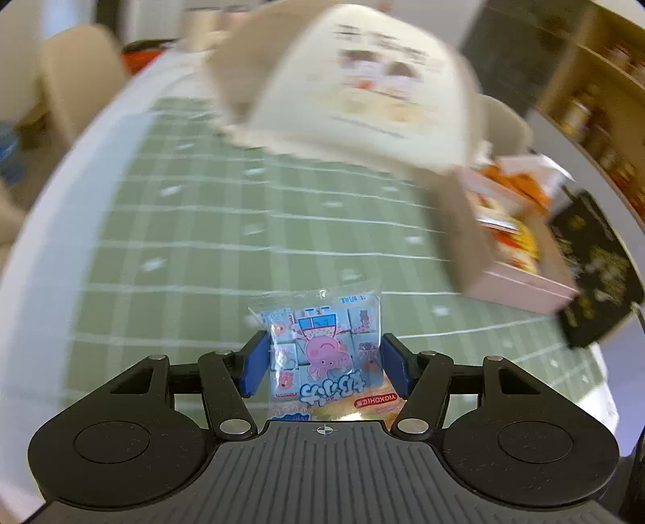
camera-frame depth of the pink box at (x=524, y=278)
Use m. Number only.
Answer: 0.307
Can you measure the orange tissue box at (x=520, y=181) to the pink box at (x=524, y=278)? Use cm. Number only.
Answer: 25.9
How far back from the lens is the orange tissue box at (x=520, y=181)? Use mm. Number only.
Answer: 456
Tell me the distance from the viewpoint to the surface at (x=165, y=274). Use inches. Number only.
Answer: 9.6
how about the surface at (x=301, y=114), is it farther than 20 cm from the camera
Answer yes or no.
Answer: yes
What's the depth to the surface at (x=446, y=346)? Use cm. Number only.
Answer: 28.4
